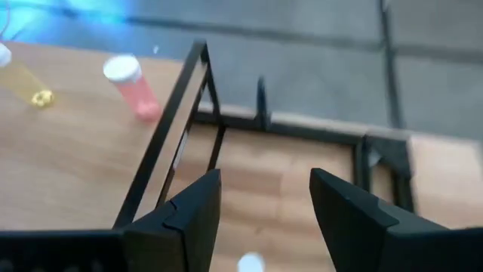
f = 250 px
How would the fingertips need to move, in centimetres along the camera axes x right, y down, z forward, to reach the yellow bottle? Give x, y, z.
-22.3, -6.9, 11.7
